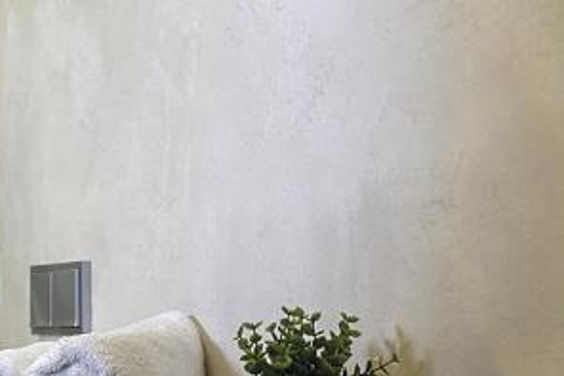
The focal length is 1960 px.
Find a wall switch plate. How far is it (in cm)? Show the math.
Position in the image: (60, 298)
Endpoints: (54, 334), (67, 264)
Apparent span = √((67 - 54)² + (334 - 264)²) = 71 px
Physical span ≈ 8.1 cm
Distance from the camera = focal length × physical span / apparent span = 1960 × 8.1 / 71 = 223.6 cm
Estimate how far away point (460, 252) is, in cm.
166.9
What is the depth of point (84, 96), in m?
2.170
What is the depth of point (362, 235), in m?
1.758
